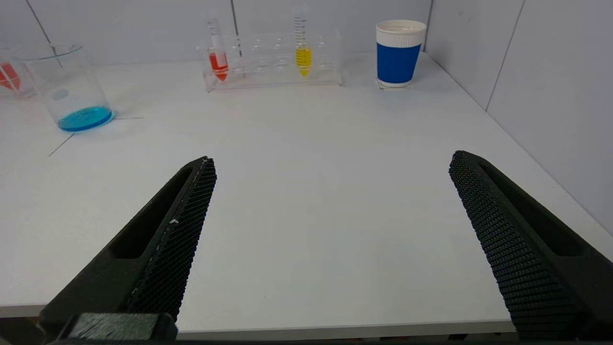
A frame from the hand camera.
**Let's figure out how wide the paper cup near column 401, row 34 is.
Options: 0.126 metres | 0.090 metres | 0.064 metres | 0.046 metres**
0.064 metres

